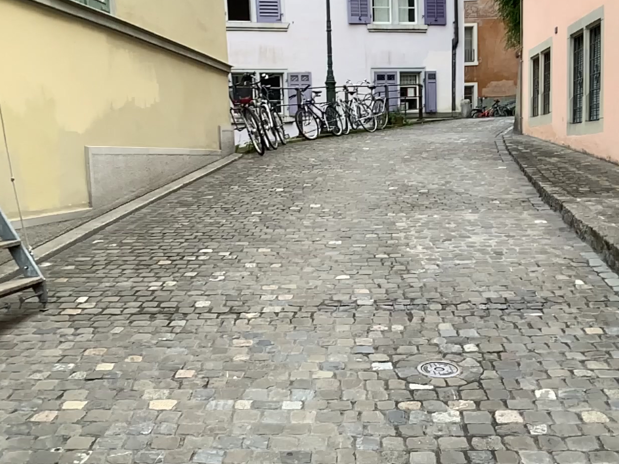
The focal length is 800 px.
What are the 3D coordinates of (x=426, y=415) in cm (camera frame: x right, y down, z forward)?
(45, 71, 305)

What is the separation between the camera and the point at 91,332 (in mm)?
4051

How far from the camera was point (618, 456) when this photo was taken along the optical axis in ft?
8.92

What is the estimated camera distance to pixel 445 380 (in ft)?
11.0

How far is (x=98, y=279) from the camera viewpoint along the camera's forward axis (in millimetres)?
4967

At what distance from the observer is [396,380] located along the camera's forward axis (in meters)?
3.37

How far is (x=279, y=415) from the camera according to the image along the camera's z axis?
10.1 ft

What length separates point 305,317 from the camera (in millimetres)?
4198

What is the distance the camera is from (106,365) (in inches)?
142

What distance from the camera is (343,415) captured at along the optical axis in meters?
3.07
